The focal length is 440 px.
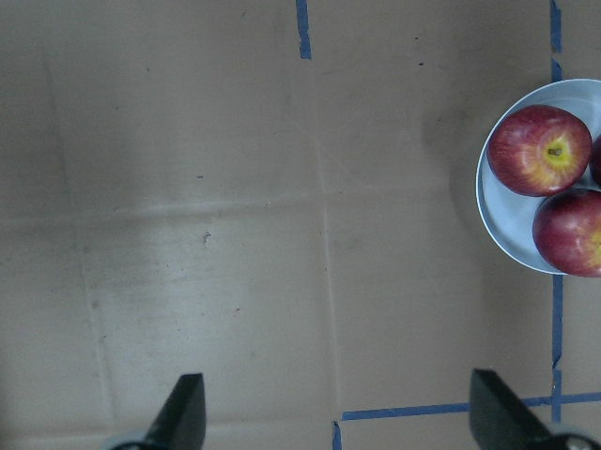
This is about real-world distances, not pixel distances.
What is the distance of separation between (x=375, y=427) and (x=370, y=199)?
0.250 meters

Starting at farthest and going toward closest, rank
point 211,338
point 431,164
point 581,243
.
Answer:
point 211,338, point 431,164, point 581,243

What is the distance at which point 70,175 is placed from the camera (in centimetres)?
43.3

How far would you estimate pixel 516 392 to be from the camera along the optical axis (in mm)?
464

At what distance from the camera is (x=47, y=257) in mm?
446

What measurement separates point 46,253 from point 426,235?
388 millimetres

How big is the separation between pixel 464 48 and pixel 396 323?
279 millimetres

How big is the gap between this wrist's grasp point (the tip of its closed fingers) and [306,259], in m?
0.285

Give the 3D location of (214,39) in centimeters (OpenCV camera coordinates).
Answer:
(-8.2, -17.6, 41.1)

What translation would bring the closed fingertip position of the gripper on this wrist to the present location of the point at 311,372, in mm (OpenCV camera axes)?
(-2, 98, 303)

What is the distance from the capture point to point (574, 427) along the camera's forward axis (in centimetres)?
47.0

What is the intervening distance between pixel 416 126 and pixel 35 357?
46.3 centimetres

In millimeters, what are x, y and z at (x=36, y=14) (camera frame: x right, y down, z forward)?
(-250, -200, 408)

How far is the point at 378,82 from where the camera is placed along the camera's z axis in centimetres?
41.5

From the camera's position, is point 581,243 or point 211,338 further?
point 211,338

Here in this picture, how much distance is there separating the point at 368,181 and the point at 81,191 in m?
0.287

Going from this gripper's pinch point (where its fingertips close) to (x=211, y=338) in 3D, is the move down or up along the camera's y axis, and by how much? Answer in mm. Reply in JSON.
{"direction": "down", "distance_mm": 61}

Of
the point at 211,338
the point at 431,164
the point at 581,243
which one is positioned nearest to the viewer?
the point at 581,243

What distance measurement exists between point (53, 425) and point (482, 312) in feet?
1.566

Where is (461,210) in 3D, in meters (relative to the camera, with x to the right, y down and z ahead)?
(0.159, -0.016, 0.434)

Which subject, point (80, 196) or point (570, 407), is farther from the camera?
point (570, 407)

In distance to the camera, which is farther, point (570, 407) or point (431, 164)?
point (570, 407)

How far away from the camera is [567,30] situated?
40.5 cm

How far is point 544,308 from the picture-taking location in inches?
17.69

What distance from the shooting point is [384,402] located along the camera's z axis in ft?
1.536

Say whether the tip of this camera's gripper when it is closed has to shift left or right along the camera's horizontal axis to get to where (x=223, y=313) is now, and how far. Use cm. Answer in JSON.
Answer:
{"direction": "left", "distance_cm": 9.3}

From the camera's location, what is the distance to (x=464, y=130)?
422 millimetres
